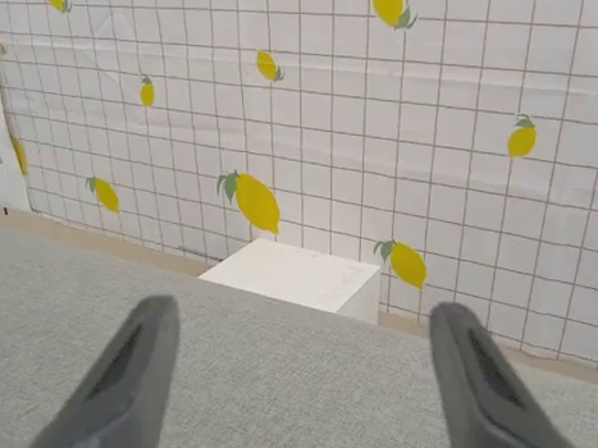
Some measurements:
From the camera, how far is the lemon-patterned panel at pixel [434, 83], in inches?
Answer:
31.1 inches
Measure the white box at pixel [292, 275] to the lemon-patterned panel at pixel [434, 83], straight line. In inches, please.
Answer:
12.8 inches
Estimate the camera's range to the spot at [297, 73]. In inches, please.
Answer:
34.6 inches
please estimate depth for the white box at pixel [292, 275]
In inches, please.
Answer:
35.6 inches
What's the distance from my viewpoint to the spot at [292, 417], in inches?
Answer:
11.4 inches
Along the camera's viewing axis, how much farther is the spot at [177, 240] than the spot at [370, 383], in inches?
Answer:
31.5 inches
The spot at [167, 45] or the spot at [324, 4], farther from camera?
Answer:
the spot at [167, 45]
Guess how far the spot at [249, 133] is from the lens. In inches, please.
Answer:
37.6 inches
